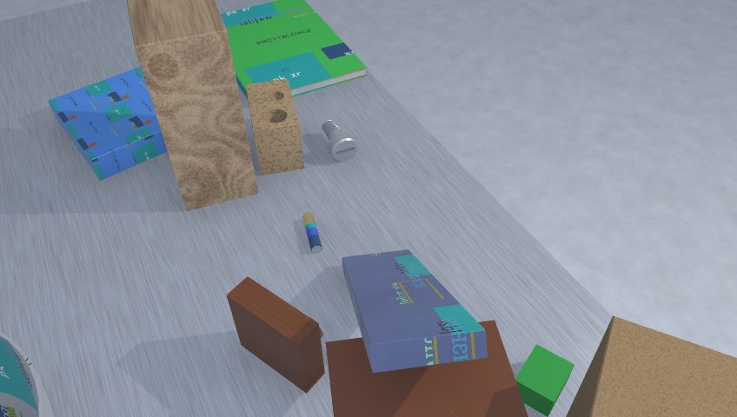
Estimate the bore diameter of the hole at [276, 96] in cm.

~1.6 cm

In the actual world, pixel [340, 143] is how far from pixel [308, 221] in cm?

~9.9 cm

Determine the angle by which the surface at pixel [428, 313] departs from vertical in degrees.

~52 degrees

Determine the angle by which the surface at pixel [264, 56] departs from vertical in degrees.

~90 degrees

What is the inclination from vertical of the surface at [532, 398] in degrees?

~0 degrees

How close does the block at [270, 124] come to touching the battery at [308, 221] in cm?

~7.3 cm

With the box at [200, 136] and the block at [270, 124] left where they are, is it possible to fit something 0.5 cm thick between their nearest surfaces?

yes

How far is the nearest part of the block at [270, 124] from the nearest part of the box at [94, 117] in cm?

~6.0 cm

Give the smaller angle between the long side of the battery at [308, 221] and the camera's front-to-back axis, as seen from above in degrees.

~14 degrees

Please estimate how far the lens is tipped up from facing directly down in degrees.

~45 degrees

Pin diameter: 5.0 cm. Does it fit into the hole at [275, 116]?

no

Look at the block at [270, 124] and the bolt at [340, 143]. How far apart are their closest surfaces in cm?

~2.7 cm

